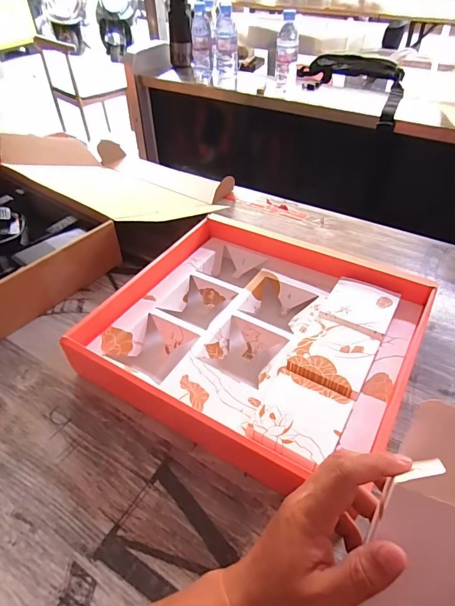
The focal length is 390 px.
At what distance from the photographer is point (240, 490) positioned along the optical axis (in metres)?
0.411

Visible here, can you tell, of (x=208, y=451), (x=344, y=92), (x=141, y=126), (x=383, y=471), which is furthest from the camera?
(x=141, y=126)

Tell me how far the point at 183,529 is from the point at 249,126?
191.6cm

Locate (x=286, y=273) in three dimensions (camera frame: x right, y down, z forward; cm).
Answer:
(9.3, -4.7, 61.6)

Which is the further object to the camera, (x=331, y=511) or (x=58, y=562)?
(x=58, y=562)

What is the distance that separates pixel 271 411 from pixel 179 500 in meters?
0.130

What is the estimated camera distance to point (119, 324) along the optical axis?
531 mm

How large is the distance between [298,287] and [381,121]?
2.099 feet

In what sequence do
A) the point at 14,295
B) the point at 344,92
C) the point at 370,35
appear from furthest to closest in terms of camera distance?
the point at 370,35
the point at 344,92
the point at 14,295

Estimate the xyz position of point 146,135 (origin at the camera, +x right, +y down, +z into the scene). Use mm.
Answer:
(-291, -599, 1408)

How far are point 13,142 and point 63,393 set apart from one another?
0.621m

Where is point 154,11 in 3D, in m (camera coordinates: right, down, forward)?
(-0.423, -1.681, 2.269)

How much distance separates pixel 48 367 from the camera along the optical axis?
21.01 inches

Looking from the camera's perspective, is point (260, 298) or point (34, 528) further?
point (260, 298)

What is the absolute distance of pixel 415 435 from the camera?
28.9 cm

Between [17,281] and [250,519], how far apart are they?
436 mm

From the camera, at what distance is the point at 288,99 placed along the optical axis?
3.648 ft

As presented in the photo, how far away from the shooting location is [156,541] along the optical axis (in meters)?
0.378

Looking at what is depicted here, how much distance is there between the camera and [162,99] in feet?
7.061

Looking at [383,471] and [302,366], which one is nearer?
[383,471]

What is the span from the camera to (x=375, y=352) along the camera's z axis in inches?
18.64

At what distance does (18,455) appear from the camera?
44.5cm

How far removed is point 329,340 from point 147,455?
250 mm
